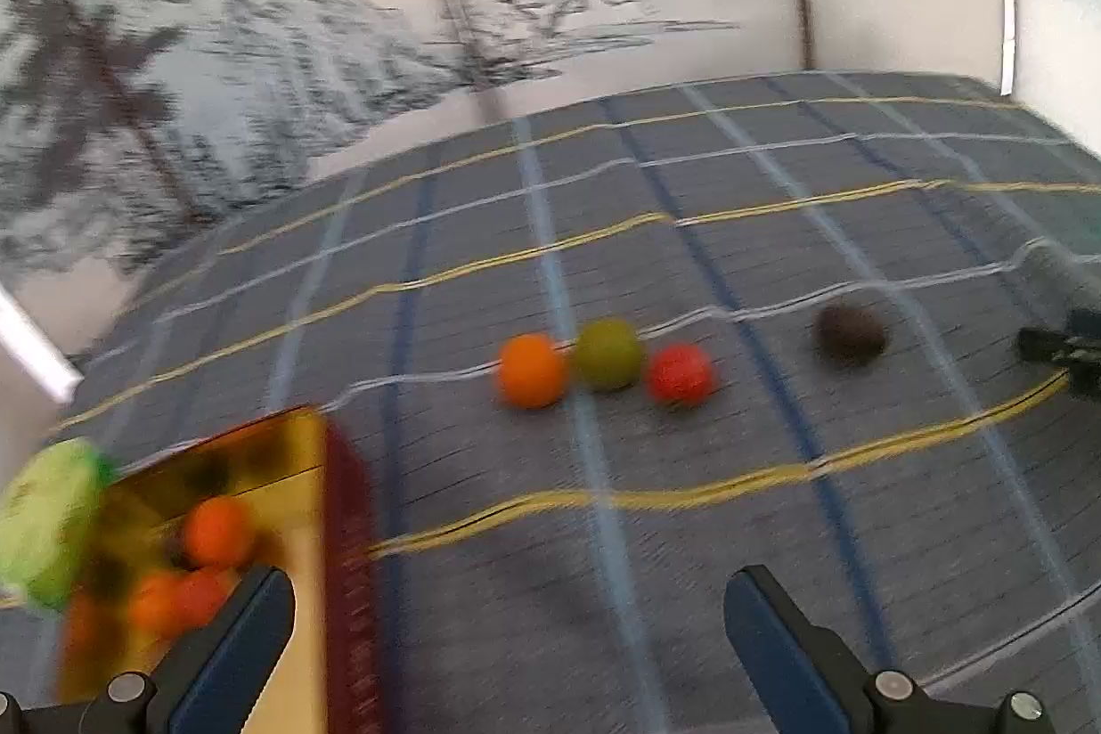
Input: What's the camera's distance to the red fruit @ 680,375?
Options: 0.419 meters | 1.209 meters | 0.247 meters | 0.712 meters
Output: 0.247 meters
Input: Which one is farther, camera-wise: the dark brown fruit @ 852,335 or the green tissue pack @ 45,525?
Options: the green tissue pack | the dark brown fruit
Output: the green tissue pack
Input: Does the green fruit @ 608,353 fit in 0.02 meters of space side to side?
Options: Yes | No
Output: No
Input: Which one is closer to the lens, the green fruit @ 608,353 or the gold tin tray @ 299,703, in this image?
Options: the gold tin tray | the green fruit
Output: the gold tin tray
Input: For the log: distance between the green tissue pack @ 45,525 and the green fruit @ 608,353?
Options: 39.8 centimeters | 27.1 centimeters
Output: 39.8 centimeters
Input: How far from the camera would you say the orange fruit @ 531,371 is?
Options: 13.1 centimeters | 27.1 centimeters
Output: 27.1 centimeters
